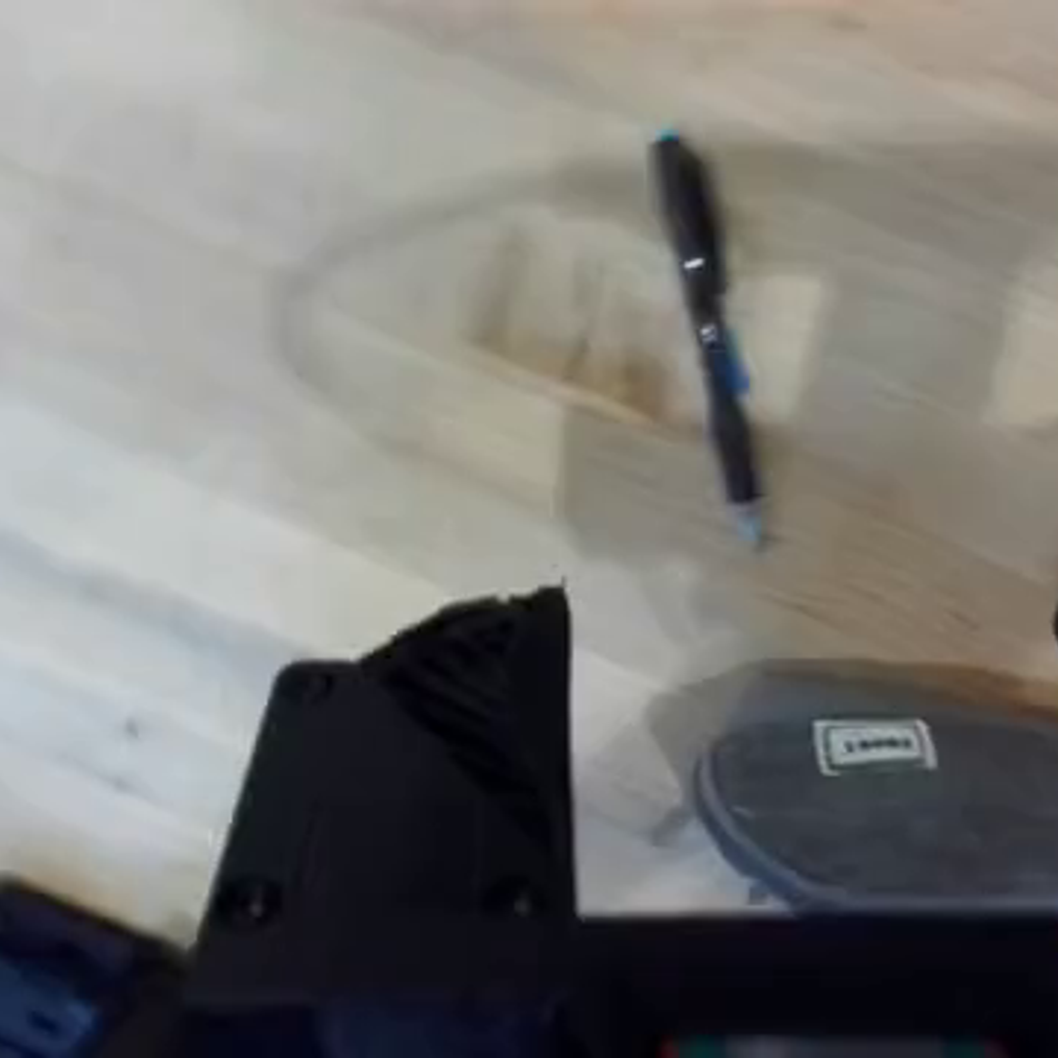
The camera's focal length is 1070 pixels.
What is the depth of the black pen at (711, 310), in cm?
37.2
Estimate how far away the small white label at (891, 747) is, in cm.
35.4
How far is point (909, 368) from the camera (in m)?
0.375
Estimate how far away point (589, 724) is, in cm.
41.4
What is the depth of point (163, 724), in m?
0.432
